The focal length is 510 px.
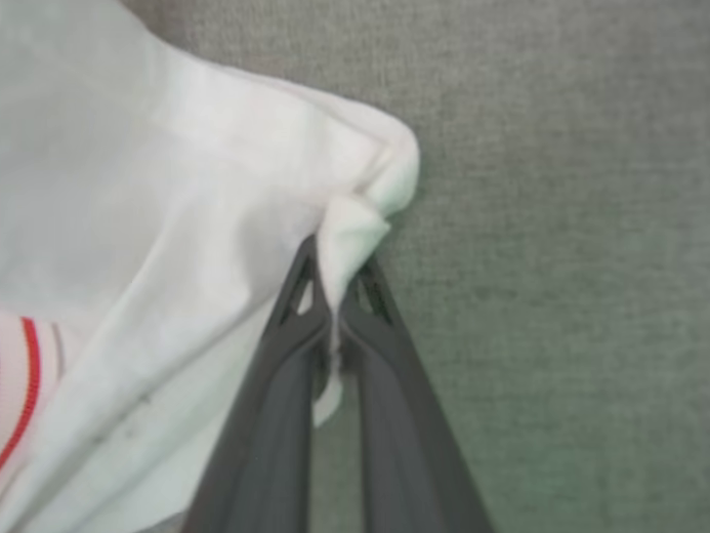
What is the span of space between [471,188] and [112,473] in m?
0.097

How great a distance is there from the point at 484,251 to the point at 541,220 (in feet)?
0.043

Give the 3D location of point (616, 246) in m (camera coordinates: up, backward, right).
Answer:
(0.004, -0.103, 0.052)

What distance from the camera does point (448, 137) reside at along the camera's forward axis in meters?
0.105

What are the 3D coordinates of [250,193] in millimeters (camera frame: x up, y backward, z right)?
(16, -105, -22)

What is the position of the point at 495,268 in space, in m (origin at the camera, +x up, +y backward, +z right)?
(0.000, -0.105, 0.029)

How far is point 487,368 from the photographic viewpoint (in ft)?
0.352

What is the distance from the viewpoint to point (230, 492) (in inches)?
2.37

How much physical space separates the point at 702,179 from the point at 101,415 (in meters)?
0.130

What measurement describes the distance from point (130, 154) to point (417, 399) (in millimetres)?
78

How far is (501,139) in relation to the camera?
0.340 ft

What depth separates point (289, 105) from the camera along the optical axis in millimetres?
102

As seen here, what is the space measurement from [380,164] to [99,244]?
0.062 m

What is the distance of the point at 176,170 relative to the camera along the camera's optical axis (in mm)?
105

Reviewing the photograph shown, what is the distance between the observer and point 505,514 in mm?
110

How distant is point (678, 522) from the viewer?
10.5 cm

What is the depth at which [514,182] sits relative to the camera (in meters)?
0.104

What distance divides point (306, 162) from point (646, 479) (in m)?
0.094
